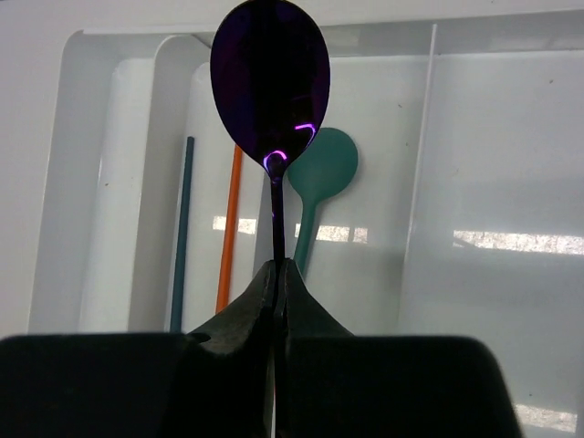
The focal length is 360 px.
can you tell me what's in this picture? a black gripper is holding a shiny dark purple spoon over a white divided tray with a green spoon, an orange stick and a dark stick in it.
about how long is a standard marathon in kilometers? about 42 km
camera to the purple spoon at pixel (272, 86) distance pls 12.2 cm
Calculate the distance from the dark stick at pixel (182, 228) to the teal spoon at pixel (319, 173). 10.4 cm
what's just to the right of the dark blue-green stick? the orange stick is just to the right of it.
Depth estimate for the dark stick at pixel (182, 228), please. 24.7 cm
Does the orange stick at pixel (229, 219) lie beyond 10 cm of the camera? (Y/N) Y
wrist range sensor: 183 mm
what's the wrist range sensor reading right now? the wrist range sensor reads 183 mm.
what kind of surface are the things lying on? they're lying in a shiny white tray split into compartments.
